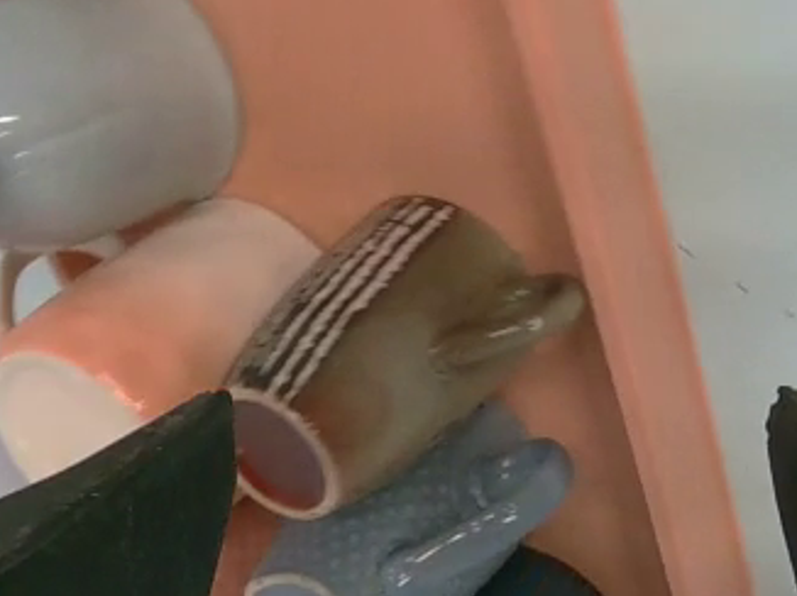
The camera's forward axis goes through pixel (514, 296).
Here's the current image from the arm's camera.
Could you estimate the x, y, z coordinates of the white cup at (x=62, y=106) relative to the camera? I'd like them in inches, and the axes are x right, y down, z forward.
(-4.8, -2.0, 10.0)
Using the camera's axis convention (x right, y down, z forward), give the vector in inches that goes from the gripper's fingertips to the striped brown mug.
(-1.1, -0.4, 3.9)
